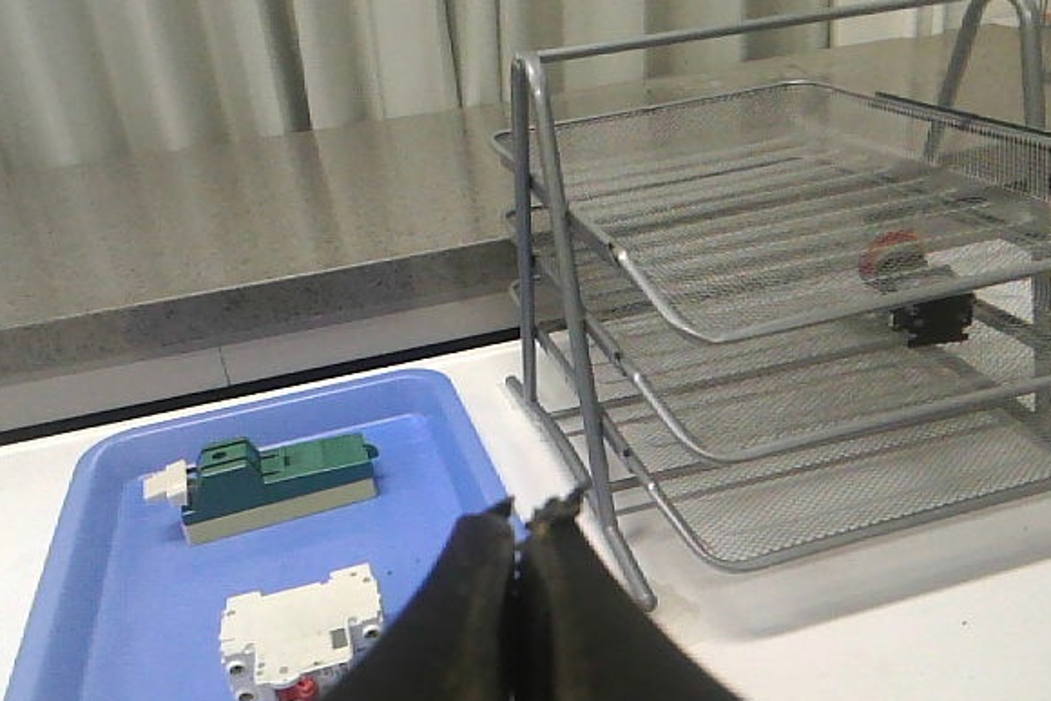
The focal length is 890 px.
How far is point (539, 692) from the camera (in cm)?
9.3
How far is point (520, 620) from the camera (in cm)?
10.8
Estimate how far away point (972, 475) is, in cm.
51.5
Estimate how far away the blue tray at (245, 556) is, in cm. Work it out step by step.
True size: about 28.3 cm
Edge pixels: (12, 680), (475, 436)
Apparent size = sqrt((475 - 12)^2 + (680 - 436)^2) = 523 px
Distance from the camera = focal length * true size / apparent size = 890 * 28.3 / 523 = 48.2 cm
